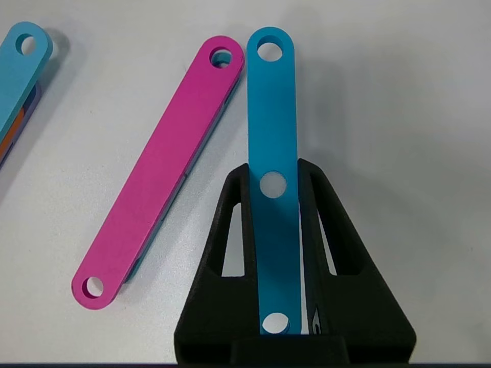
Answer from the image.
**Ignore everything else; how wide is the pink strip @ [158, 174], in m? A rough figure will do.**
about 0.02 m

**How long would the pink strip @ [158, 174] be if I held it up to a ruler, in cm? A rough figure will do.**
about 13 cm

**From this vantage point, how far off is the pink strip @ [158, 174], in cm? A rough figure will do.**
about 14 cm

